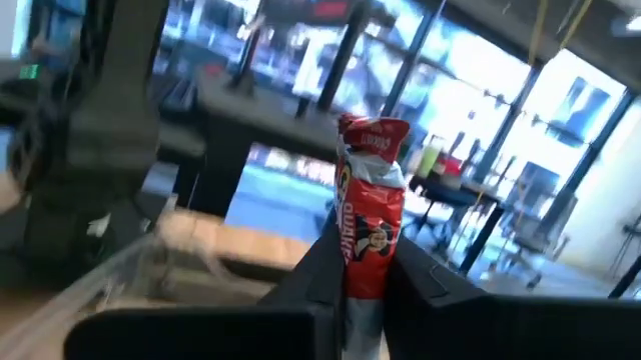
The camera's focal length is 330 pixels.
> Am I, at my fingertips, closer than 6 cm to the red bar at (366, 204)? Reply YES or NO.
YES.
